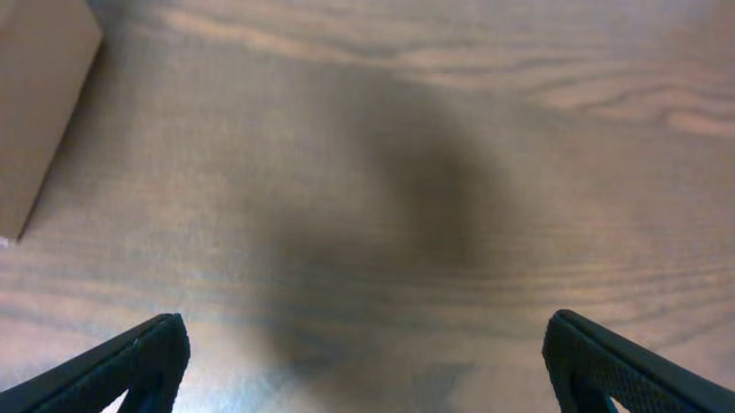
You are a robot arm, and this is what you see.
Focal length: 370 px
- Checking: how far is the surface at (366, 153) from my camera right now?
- 23.3 cm, roughly.
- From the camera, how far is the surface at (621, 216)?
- It's about 25.4 cm away.
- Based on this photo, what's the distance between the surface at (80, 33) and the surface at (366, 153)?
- Roughly 17.2 cm.
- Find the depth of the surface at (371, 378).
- About 18.9 cm from the camera.
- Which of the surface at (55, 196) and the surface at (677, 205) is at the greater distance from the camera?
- Probably the surface at (677, 205).
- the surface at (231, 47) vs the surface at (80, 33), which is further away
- The surface at (231, 47) lies farther out.
